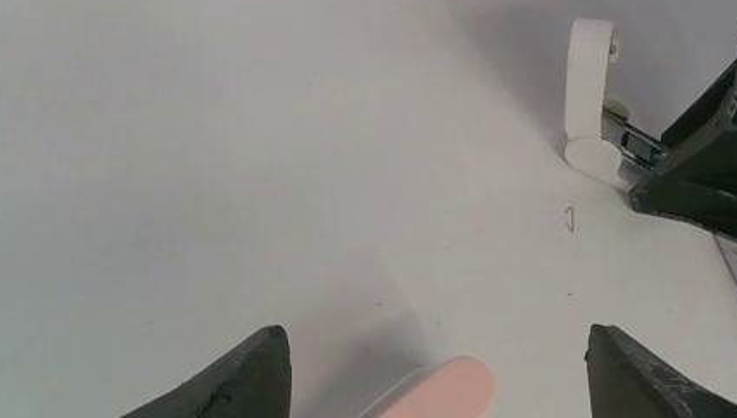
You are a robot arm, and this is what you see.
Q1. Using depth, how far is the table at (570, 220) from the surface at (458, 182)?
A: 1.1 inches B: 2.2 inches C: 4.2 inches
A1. B: 2.2 inches

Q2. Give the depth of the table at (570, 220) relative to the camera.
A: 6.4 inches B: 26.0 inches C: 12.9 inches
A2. C: 12.9 inches

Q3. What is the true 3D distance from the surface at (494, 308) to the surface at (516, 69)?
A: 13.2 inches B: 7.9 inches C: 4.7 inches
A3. C: 4.7 inches

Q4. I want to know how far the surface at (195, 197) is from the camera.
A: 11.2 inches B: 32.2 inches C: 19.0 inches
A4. A: 11.2 inches

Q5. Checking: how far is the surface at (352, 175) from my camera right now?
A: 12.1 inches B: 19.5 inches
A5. A: 12.1 inches

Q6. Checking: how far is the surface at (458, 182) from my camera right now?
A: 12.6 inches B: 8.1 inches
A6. A: 12.6 inches

